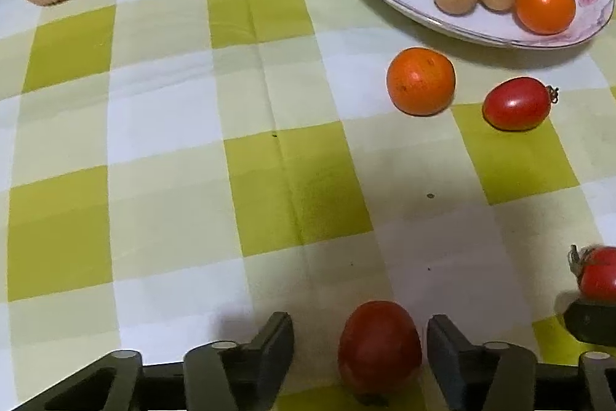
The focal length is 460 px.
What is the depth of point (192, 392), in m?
0.081
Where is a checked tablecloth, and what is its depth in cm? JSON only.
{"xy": [167, 233], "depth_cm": 17.9}
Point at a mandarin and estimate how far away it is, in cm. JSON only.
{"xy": [421, 81], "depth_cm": 20.0}
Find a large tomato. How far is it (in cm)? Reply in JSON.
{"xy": [379, 350], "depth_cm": 14.4}
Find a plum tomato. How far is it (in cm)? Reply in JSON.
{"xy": [516, 103], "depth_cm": 20.8}
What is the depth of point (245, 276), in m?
0.177
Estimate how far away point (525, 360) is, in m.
0.097
